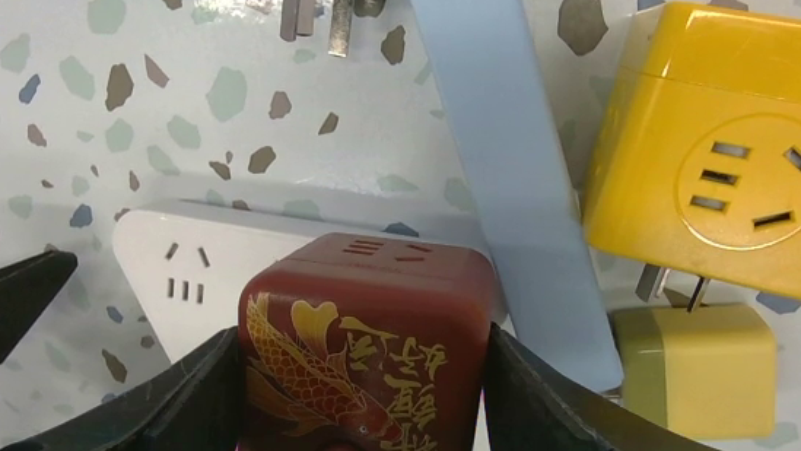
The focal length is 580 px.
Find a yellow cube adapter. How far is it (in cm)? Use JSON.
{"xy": [722, 165], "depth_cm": 12.8}
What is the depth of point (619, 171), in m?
0.135
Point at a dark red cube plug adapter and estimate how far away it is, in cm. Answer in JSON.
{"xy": [365, 369], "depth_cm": 12.2}
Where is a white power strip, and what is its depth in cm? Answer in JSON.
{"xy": [177, 256], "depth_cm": 21.9}
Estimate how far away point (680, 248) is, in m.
0.137
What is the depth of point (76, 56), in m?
0.232
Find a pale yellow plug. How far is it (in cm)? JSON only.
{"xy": [693, 369], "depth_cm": 18.0}
